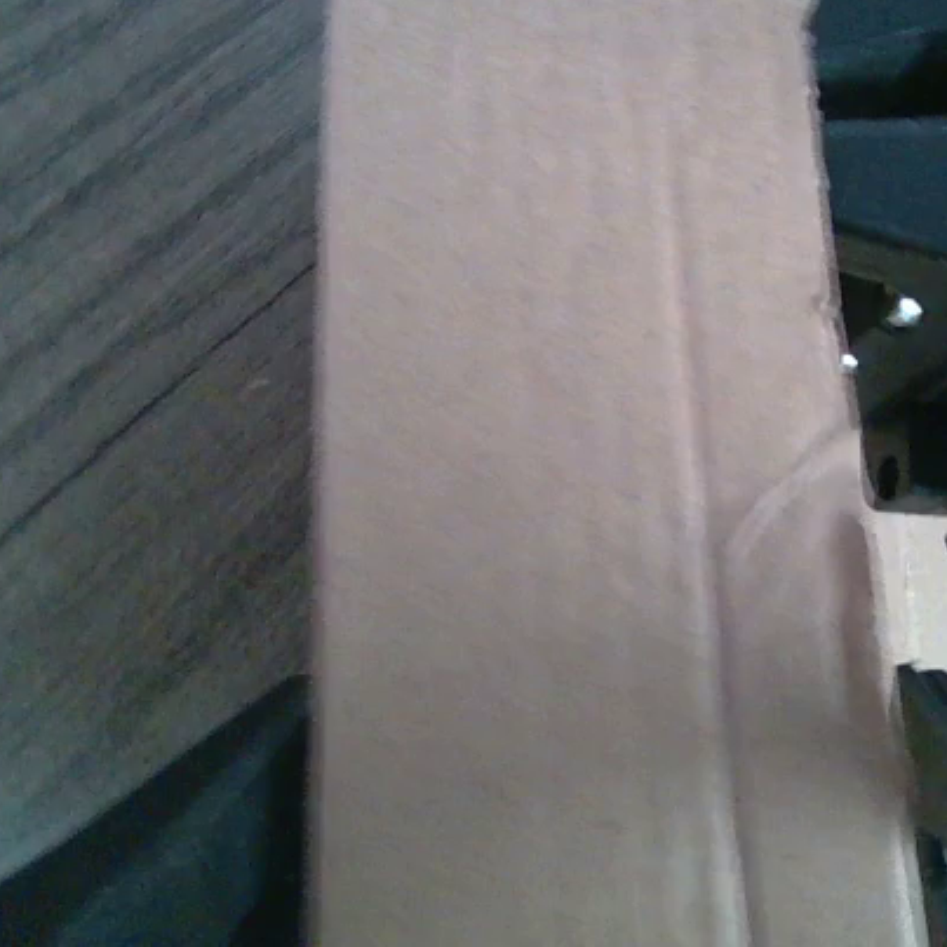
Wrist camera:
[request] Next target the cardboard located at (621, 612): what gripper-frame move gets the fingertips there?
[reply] 0.0 cm right; 2.0 cm up; 0.7 cm back.
